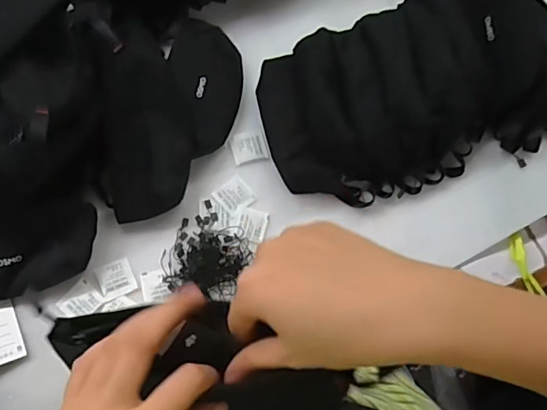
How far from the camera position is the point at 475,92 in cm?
57.0

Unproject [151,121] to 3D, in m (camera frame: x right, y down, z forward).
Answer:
(-0.135, -0.092, 0.540)

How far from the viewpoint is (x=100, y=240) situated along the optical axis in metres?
0.56

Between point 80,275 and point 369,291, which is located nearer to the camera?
point 369,291

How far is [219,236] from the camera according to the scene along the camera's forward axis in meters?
0.57

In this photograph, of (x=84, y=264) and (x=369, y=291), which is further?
(x=84, y=264)

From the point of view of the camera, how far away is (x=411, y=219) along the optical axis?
604 millimetres

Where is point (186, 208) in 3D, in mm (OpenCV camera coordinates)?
(-105, 5, 586)

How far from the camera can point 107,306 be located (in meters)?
0.54

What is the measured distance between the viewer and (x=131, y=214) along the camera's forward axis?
0.56m

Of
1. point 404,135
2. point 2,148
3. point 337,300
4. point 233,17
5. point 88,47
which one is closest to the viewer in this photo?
point 337,300

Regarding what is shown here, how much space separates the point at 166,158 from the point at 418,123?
0.933 ft

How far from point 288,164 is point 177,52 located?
0.647 feet

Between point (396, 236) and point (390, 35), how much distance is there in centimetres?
23.4

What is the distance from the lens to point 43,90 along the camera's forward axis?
0.46m

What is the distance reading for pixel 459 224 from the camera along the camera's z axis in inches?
23.94

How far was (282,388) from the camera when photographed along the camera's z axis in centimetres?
47.3

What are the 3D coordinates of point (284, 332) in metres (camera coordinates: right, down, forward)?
(0.005, 0.066, 0.253)

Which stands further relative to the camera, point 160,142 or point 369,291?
point 160,142

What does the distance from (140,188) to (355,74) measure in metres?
0.28

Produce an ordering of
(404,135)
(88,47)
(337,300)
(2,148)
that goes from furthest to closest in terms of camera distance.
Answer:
(404,135) > (88,47) > (2,148) > (337,300)

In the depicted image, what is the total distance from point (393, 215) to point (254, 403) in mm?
274

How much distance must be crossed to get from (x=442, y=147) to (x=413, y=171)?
0.04 m
